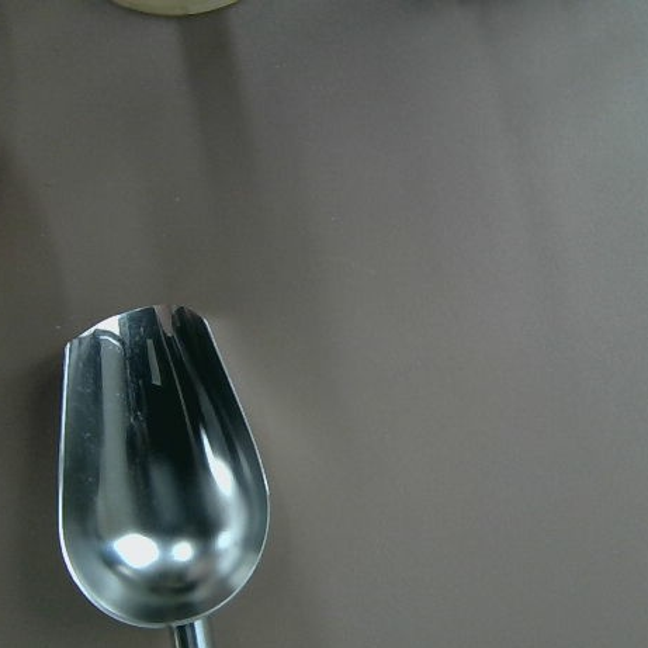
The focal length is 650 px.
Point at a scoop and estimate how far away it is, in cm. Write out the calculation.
Location: (160, 477)
Opposite edges: (163, 307), (163, 627)
Span in the image = 627 − 307 = 320 px
Actual span ≈ 14.9 cm
Distance from the camera = focal length × actual span / span in the image = 650 × 14.9 / 320 = 30.3 cm
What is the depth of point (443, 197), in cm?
33.1
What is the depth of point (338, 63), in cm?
32.9
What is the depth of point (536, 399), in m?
0.33
